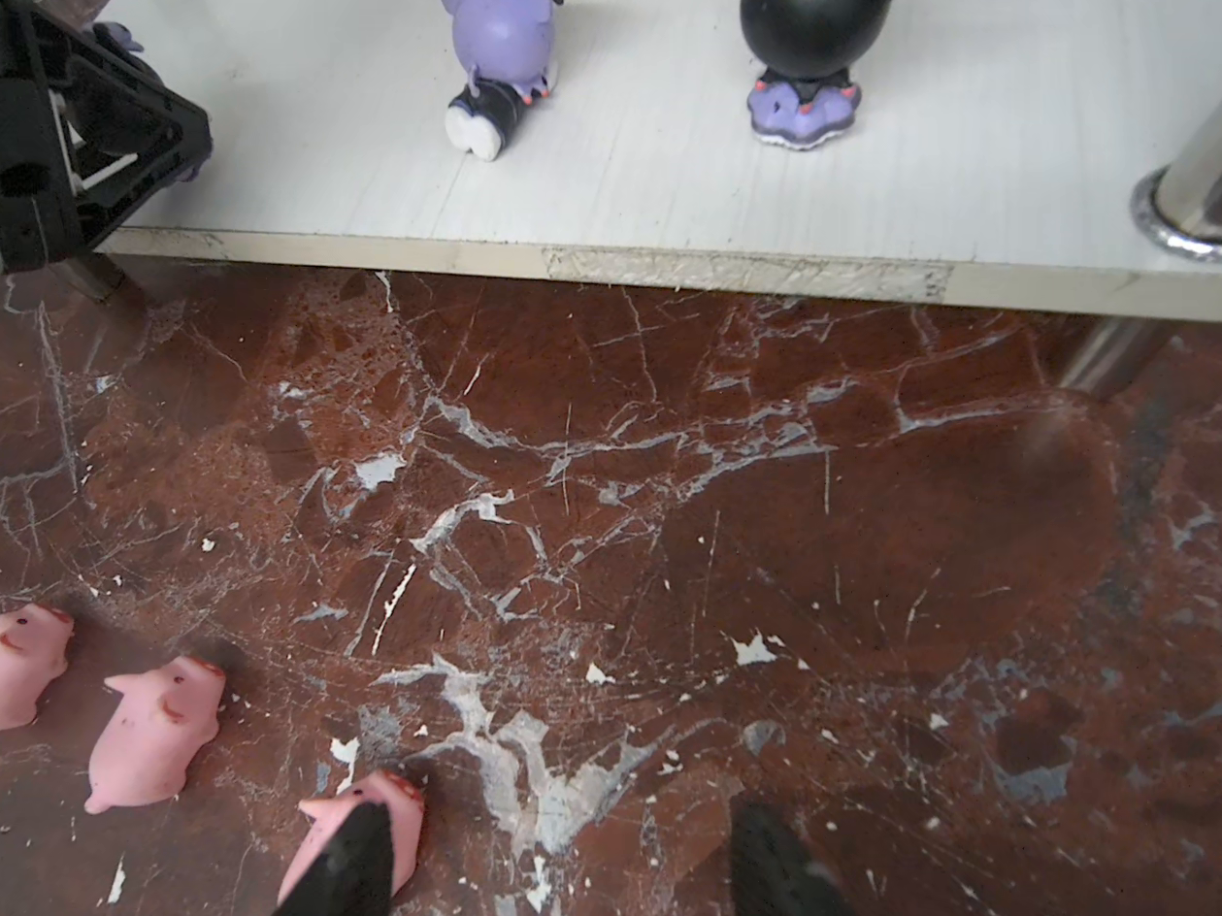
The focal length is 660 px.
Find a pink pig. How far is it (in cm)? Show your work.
Pixel: (159, 727)
Edges: (105, 728), (200, 746)
Span in pixels = √((200 − 105)² + (746 − 728)²) = 97 px
Physical span ≈ 3.1 cm
Distance from the camera = focal length × physical span / span in pixels = 660 × 3.1 / 97 = 21.1 cm
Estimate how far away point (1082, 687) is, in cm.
18.1
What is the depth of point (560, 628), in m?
0.22
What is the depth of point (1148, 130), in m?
0.17
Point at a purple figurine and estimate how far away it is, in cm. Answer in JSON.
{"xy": [502, 11], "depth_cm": 21.0}
